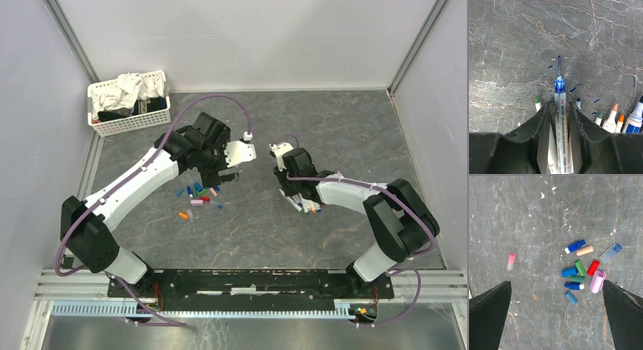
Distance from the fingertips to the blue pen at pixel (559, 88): 16 mm.
